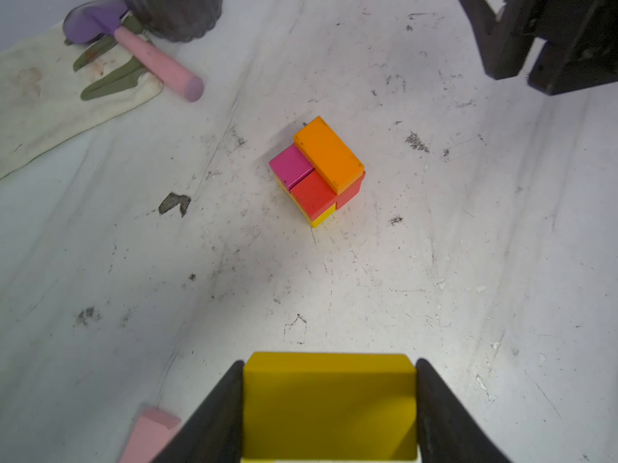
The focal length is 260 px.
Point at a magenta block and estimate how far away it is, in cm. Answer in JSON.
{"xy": [290, 166], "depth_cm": 22.4}
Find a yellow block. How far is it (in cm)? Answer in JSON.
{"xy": [329, 404], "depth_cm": 8.3}
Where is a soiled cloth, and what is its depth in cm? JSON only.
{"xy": [28, 108], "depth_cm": 27.6}
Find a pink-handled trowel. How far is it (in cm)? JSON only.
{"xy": [156, 66], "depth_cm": 27.0}
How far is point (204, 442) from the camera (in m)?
0.065
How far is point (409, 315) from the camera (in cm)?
23.9
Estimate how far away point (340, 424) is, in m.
0.083
